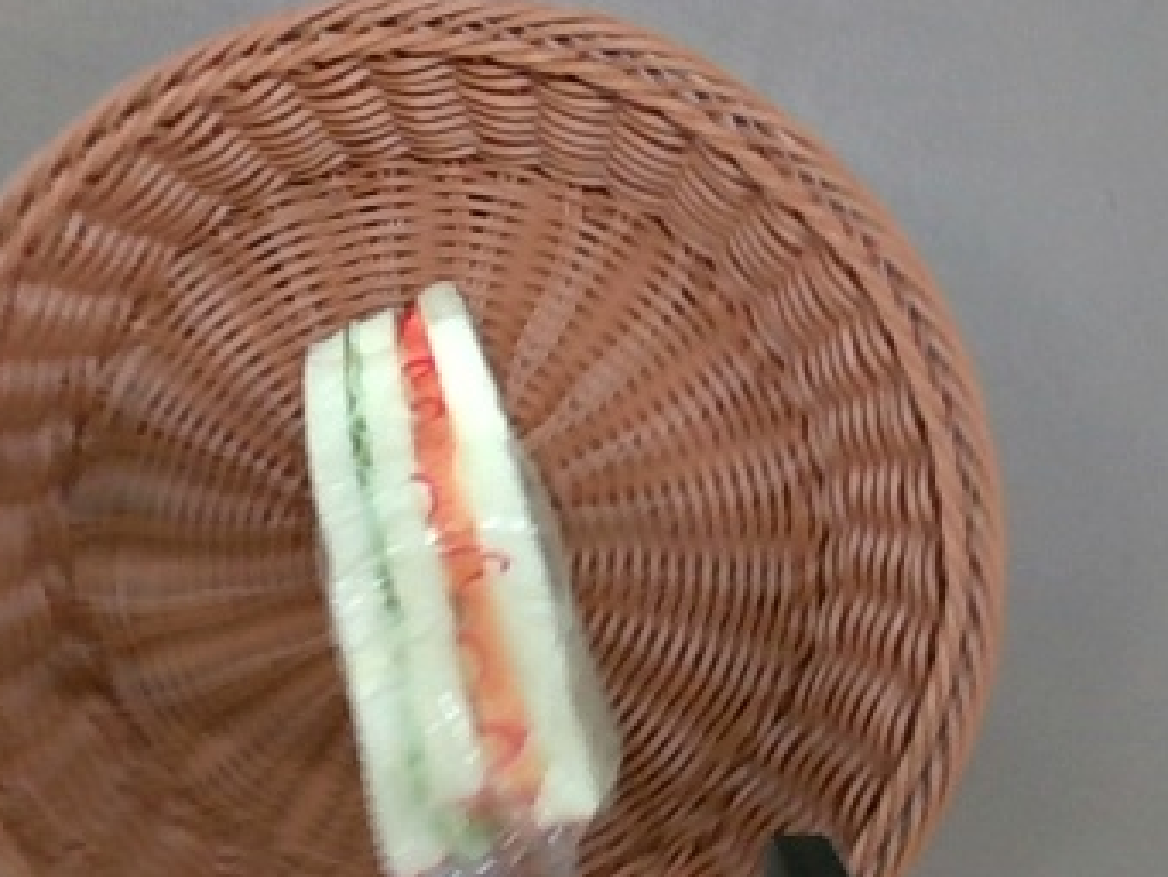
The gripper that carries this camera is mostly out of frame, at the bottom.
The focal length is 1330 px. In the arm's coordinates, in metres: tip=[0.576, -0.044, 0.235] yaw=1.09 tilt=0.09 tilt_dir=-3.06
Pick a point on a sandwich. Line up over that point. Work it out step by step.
Sandwich: pixel (446, 601)
Spot straight below the gripper: (449, 617)
Error right in the picture ≈ -0.001 m
Error up in the picture ≈ 0.003 m
Picture right, in the arm's axes = (cos(yaw), sin(yaw)) = (cos(1.09), sin(1.09)) = (0.462, 0.887)
Picture up, in the arm's axes = (-sin(yaw), cos(yaw)) = (-0.887, 0.462)
Move = error right × picture right + error up × picture up = -0.001 × (0.462, 0.887) + 0.003 × (-0.887, 0.462) = (-0.003, 0.000) m
Goal = tip + move = (0.576, -0.044) + (-0.003, 0.000) = (0.573, -0.044) m
Distance to move = √((-0.003)² + 0.000²) = 0.003 m
Lined up already (within 0.02 m)? 0.003 < 0.02, so yes
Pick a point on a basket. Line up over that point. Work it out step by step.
Basket: pixel (94, 450)
Spot straight below the gripper: (449, 617)
Error right in the picture ≈ -0.109 m
Error up in the picture ≈ 0.028 m
Picture right, in the arm's axes = (cos(yaw), sin(yaw)) = (cos(1.09), sin(1.09)) = (0.462, 0.887)
Picture up, in the arm's axes = (-sin(yaw), cos(yaw)) = (-0.887, 0.462)
Move = error right × picture right + error up × picture up = -0.109 × (0.462, 0.887) + 0.028 × (-0.887, 0.462) = (-0.075, -0.084) m
Goal = tip + move = (0.576, -0.044) + (-0.075, -0.084) = (0.501, -0.128) m
Distance to move = √((-0.075)² + (-0.084)²) = 0.113 m
Lined up already (within 0.02 m)? 0.113 ≥ 0.02, so no
